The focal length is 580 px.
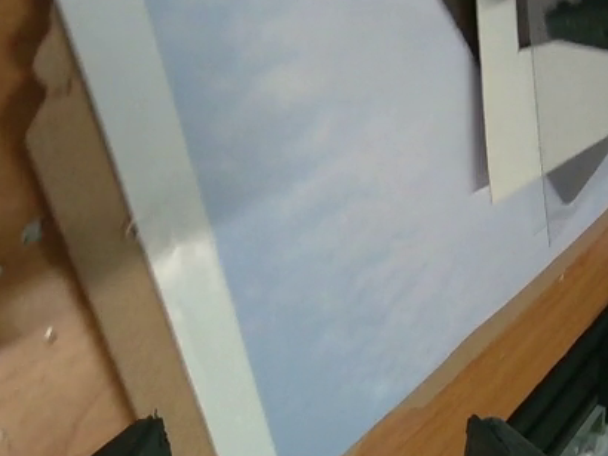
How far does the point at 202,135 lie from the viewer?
5.15 inches

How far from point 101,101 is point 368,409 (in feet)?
0.436

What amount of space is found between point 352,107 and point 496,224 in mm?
98

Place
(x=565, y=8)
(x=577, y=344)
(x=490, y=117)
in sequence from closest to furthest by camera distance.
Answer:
(x=565, y=8) < (x=490, y=117) < (x=577, y=344)

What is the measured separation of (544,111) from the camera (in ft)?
0.782

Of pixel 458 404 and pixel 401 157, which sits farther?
pixel 458 404

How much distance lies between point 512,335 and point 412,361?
0.260 ft

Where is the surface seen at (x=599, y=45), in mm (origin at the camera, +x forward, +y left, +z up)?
(173, -88, 55)

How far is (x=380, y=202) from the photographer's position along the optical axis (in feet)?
0.583

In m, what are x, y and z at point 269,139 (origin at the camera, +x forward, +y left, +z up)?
(0.144, 0.009, 0.022)

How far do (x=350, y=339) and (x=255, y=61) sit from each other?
89mm

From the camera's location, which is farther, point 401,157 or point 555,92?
point 555,92

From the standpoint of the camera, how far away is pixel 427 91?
18.4cm

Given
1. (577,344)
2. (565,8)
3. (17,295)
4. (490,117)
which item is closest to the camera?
(17,295)

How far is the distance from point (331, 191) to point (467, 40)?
0.077 meters

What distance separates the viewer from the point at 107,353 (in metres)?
0.125

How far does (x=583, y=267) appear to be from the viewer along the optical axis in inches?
12.13

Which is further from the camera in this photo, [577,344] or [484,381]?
[577,344]

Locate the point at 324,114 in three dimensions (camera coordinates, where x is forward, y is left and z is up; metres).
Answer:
(0.155, -0.005, 0.030)

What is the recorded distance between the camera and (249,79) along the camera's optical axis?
0.137m

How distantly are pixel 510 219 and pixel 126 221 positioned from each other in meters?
0.168

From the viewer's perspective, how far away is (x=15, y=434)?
0.375 ft

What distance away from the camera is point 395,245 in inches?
7.36
